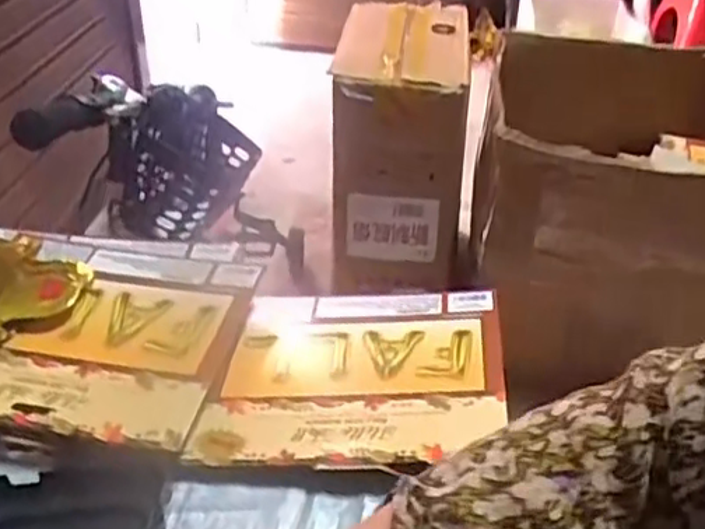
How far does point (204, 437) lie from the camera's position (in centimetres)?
49.2

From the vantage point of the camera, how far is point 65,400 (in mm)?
498

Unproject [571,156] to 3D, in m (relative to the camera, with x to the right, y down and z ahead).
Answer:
(0.347, -0.172, 1.255)

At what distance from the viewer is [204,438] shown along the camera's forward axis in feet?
1.612

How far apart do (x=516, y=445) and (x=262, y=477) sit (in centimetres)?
19.7

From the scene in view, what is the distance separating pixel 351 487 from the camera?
46.1 cm

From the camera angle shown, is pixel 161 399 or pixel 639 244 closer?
pixel 161 399

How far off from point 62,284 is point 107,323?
43mm

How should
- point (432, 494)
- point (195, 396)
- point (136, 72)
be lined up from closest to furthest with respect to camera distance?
point (432, 494), point (195, 396), point (136, 72)

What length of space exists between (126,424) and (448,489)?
0.239m

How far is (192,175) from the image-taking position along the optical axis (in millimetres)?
1045

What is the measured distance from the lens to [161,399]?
49.6cm

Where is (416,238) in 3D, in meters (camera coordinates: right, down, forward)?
(0.131, -0.053, 1.648)

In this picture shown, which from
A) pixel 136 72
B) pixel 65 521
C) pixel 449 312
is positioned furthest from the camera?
pixel 136 72

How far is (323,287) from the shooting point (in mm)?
1907

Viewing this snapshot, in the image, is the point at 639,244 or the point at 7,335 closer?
the point at 7,335

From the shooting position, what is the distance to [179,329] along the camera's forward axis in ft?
1.775

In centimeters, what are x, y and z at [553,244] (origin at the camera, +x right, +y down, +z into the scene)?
(35.5, -3.6, 140.1)

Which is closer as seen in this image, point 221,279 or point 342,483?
point 342,483

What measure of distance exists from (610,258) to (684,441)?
1.135 metres

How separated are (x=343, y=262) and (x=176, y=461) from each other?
49.52 inches

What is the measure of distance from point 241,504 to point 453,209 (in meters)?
1.274

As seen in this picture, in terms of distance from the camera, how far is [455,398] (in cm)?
49.5
